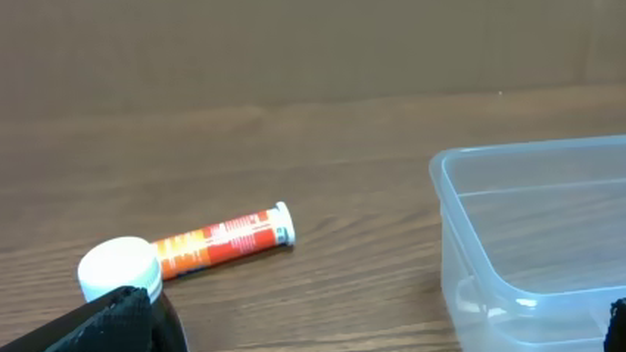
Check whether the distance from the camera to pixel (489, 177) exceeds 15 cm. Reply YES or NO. YES.
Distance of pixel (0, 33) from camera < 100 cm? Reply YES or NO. YES.
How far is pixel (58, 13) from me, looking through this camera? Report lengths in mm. Approx. 559 mm.
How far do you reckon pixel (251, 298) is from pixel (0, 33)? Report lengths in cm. Approx. 45.2 cm.
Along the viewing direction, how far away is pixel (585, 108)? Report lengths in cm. Approx. 55.1 cm.
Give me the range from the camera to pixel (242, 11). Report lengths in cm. Approx. 55.8 cm.
